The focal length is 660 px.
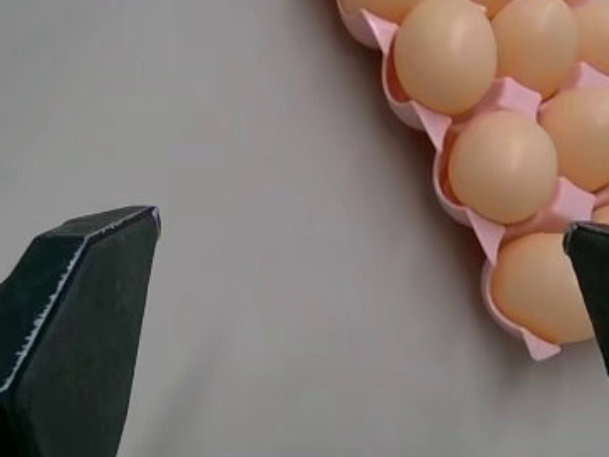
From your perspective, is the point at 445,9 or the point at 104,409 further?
the point at 445,9

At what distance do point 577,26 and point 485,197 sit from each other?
0.089 m

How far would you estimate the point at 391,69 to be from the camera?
235mm

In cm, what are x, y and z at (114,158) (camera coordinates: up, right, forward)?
(2.3, -6.2, 21.7)

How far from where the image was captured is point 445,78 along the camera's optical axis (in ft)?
0.713

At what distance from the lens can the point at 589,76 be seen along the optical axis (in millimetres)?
246

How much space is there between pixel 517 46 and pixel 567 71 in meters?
0.025

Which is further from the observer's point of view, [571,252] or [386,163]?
[386,163]

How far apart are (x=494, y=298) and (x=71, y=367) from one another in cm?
16.8

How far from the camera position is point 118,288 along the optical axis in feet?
0.276

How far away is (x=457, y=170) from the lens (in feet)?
0.708

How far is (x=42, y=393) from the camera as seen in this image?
0.203 feet

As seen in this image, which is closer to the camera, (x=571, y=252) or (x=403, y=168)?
(x=571, y=252)

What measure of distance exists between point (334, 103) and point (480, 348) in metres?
0.105

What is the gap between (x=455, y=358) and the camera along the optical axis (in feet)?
0.715

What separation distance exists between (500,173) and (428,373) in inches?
2.67

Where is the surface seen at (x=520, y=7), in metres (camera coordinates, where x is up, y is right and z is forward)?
(0.081, 0.079, 0.235)

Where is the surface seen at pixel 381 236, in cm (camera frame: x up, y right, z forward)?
(-0.3, 2.7, 23.2)

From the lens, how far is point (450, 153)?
0.729 ft

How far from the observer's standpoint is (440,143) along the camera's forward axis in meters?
0.220

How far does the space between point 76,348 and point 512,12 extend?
0.214m
